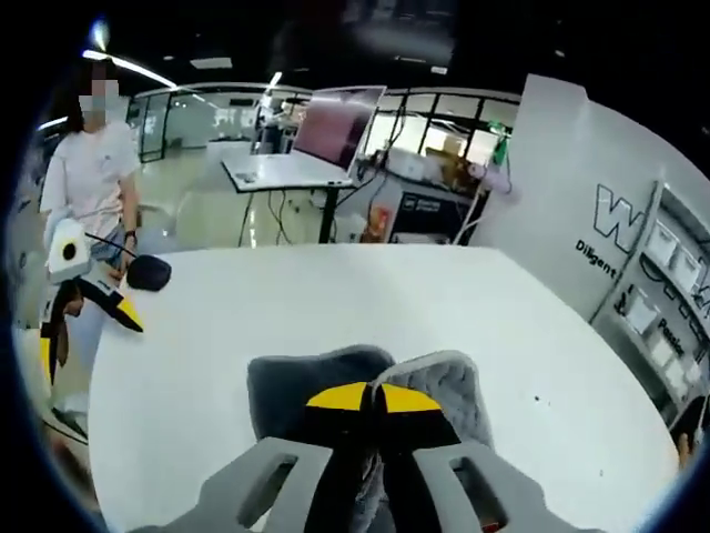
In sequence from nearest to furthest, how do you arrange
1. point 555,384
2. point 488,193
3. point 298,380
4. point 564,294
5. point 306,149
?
point 298,380
point 555,384
point 306,149
point 564,294
point 488,193

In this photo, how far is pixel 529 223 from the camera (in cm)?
195.7

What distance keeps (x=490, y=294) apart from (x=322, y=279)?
387mm

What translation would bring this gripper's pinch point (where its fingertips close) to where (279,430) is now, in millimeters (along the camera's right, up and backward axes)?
(-91, -81, -38)

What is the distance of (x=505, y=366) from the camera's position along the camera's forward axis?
0.312 meters

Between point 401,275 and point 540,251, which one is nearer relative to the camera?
point 401,275

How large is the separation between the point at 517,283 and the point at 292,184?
0.668m

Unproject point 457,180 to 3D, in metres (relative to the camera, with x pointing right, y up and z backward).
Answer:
(0.981, 1.062, -2.284)

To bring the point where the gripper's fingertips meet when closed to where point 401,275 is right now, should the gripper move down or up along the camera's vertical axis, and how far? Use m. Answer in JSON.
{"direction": "up", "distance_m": 0.058}

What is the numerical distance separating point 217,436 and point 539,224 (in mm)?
2641

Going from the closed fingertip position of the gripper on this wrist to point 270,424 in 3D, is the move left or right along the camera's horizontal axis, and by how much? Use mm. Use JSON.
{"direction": "left", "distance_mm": 99}

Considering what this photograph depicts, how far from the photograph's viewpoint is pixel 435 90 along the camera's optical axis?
3.158 metres

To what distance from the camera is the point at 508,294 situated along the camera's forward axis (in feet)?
1.751

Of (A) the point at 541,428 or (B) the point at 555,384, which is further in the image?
(B) the point at 555,384

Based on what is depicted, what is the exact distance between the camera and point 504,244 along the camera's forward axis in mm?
2226

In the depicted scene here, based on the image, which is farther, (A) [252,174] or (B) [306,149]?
(B) [306,149]

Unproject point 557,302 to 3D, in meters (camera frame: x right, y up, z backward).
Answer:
(0.639, -0.085, -0.599)

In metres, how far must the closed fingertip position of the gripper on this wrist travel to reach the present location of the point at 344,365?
0.129

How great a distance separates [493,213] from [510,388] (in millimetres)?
2424

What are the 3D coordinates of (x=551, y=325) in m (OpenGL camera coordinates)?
(0.476, -0.126, -0.462)

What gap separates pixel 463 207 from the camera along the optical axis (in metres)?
2.270

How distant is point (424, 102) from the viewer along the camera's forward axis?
11.361 feet

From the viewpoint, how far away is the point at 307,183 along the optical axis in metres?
0.445

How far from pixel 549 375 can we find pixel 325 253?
503mm

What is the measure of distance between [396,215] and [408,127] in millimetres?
3046

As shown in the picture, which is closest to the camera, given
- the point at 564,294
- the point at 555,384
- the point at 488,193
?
the point at 555,384

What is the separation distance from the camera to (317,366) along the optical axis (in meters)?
0.233
